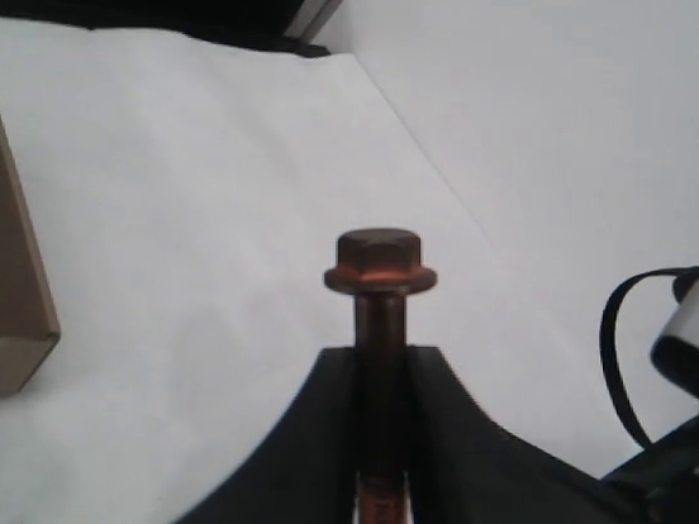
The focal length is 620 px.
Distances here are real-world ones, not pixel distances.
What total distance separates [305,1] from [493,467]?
28.46 inches

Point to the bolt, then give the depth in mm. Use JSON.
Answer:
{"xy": [381, 263], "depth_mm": 103}

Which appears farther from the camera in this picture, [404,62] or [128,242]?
[404,62]

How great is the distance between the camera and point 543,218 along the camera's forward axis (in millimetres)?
683

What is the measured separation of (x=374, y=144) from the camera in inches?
26.89

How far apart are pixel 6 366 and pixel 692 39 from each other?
23.64 inches

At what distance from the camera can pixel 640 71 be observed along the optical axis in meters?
0.595

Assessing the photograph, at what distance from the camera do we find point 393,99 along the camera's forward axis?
757 mm

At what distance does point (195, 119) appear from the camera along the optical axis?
497 millimetres

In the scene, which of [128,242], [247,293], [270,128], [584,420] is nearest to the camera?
[128,242]

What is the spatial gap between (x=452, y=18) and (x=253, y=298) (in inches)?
17.27

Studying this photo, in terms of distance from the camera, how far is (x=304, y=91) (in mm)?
649

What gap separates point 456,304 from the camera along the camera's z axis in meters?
0.597

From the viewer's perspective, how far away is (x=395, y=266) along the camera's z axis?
104mm

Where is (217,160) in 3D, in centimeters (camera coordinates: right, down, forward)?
(-10.3, -8.0, 48.6)

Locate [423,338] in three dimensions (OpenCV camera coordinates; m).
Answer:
(0.062, 0.064, 0.529)

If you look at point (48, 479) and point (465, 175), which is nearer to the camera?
point (48, 479)

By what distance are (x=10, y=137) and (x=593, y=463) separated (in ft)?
1.776
